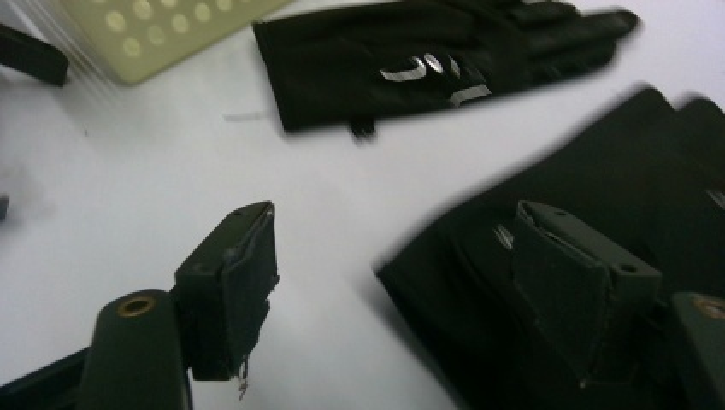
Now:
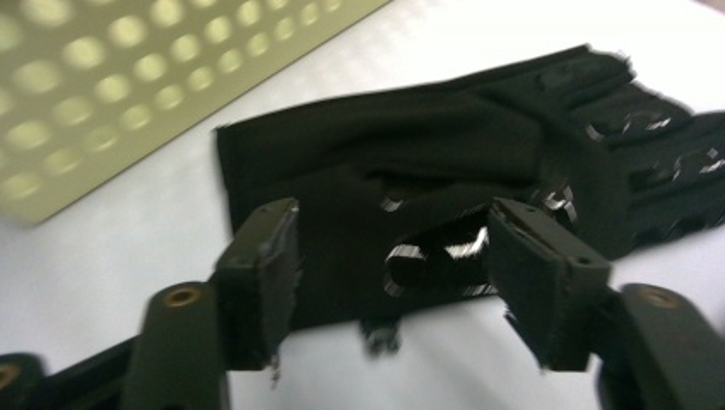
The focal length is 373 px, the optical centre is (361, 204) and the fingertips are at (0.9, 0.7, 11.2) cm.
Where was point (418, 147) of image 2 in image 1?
[391, 31]
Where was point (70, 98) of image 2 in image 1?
out of view
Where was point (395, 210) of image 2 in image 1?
[377, 58]
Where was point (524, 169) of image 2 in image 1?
[459, 39]
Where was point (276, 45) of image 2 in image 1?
out of view
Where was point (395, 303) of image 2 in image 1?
[373, 108]
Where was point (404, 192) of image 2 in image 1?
[383, 49]
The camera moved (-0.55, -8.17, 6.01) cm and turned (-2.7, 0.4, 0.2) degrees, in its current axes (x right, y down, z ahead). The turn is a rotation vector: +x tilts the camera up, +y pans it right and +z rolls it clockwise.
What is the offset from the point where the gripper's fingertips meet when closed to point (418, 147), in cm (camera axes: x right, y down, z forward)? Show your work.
Same point in image 1: (391, 31)
Lens distortion: small
With the camera's turn undone = (391, 31) rotated by (2.7, -0.4, -0.2) degrees = (388, 9)
Parallax in y = 9 - 147 = -138 px
Pixels from centre = 9 - 204 = -195 px
Depth = (focal length * move down - pixels from centre * move ahead) / parallax = (373 * (-8.17) - (-195) * 6.01) / (-138) = (-3047.41 - (-1171.95)) / (-138) = -1875.46 / (-138) = 13.6 cm
Right of the camera = (x - centre x) * depth / focal length = (418 - 361) * 13.6 / 373 = 2.1 cm
Down from the camera = (y - centre y) * depth / focal length = (147 - 204) * 13.6 / 373 = -2.1 cm
From the fingertips = (right, down, depth) - fingertips = (2.1, -2.1, 13.6) - (0.9, 0.7, 11.2) = (1.2, -2.8, 2.4) cm
Between the fingers? no
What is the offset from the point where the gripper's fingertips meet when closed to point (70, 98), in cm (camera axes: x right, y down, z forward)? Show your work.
Same point in image 1: out of view, so can't triangulate
Depth ~ 12.5 cm
Right of the camera ~ -9.9 cm
Down from the camera ~ -3.6 cm
From the fingertips = (right, down, depth) - fingertips = (-9.9, -3.6, 12.5) - (0.9, 0.7, 11.2) = (-10.8, -4.3, 1.3) cm
Between the fingers? no
